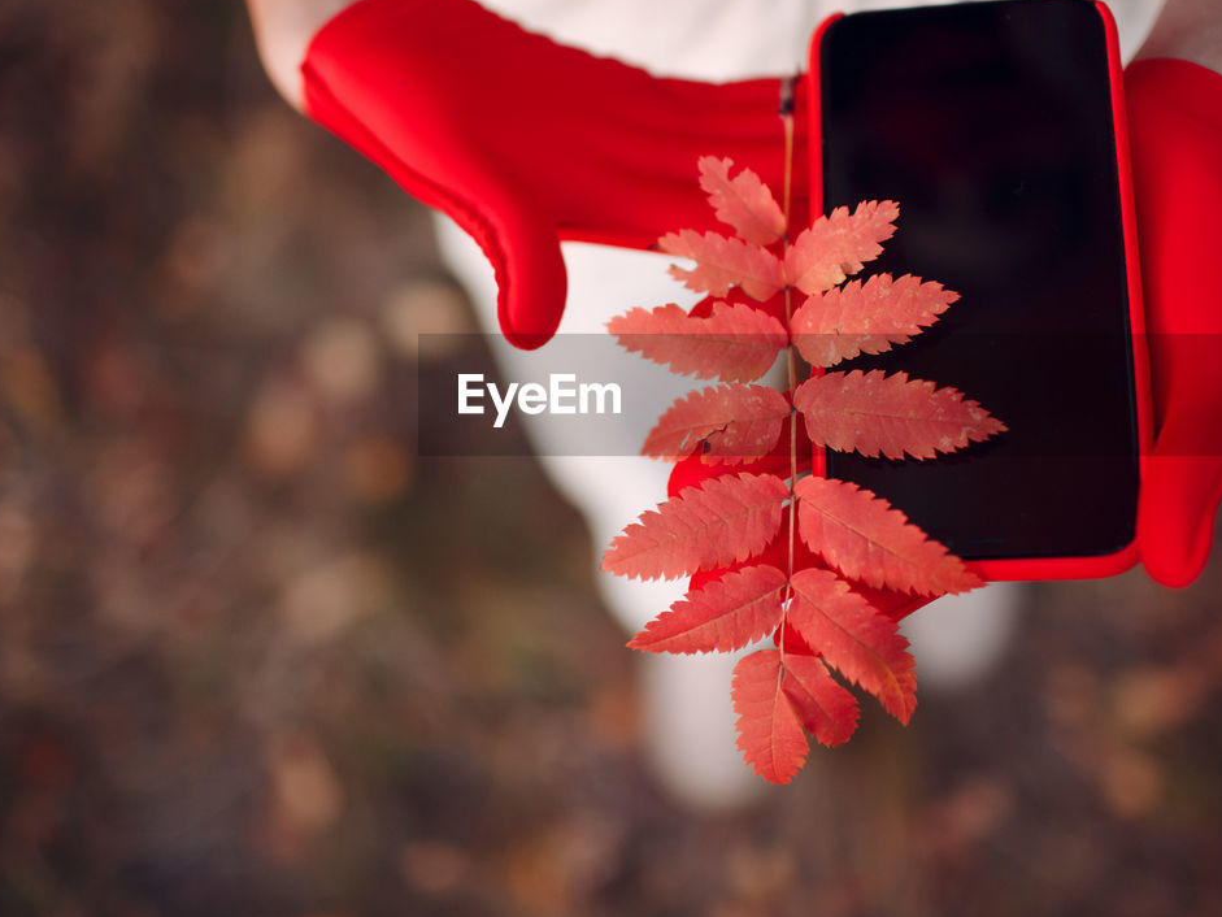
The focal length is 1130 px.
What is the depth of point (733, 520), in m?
0.255
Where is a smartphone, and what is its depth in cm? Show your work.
Pixel: (1010, 261)
Opposite edges: (956, 7), (1060, 576)
Apparent size = √((1060 − 956)² + (576 − 7)²) = 578 px
True size ≈ 14.5 cm
Depth = focal length × true size / apparent size = 1130 × 14.5 / 578 = 28.3 cm
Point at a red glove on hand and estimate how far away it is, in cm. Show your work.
Pixel: (1213, 285)
Opposite edges: (1183, 585), (1218, 75)
Apparent size = √((1218 − 1183)² + (585 − 75)²) = 511 px
True size ≈ 13.1 cm
Depth = focal length × true size / apparent size = 1130 × 13.1 / 511 = 29.0 cm
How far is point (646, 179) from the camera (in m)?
0.328
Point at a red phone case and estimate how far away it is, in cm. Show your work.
Pixel: (1135, 320)
Opposite edges: (840, 16), (1100, 574)
Apparent size = √((1100 − 840)² + (574 − 16)²) = 616 px
True size ≈ 15.0 cm
Depth = focal length × true size / apparent size = 1130 × 15.0 / 616 = 27.5 cm
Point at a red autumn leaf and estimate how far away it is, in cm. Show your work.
Pixel: (888, 414)
Opposite edges: (794, 403), (1005, 427)
Apparent size = √((1005 − 794)² + (427 − 403)²) = 212 px
True size ≈ 4.9 cm
Depth = focal length × true size / apparent size = 1130 × 4.9 / 212 = 26.1 cm
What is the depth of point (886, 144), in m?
0.287
